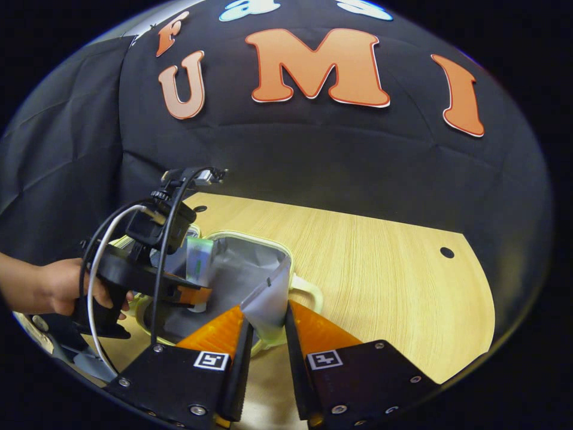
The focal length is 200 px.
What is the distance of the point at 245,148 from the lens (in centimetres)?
55.4

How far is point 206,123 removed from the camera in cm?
53.3

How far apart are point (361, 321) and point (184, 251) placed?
35.4 cm

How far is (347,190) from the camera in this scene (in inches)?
20.83

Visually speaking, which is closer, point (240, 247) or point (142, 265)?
point (142, 265)

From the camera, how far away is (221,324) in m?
0.10

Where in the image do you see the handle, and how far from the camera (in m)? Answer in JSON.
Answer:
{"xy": [308, 290], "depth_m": 0.282}

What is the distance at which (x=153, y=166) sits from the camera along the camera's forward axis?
27.70 inches

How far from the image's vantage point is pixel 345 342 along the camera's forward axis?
0.08 metres

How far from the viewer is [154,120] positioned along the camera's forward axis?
1.897 feet

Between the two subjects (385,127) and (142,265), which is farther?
(385,127)

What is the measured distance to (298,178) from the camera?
56.4cm

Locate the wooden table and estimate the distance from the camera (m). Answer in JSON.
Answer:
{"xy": [389, 269], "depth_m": 0.371}

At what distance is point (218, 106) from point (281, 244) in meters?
0.50

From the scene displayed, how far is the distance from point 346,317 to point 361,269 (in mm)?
136

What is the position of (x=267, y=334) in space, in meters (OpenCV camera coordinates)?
(-0.011, 0.099, 0.116)

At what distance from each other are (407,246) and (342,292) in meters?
0.25

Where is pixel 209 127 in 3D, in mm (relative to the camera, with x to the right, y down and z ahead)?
(-246, -331, 542)
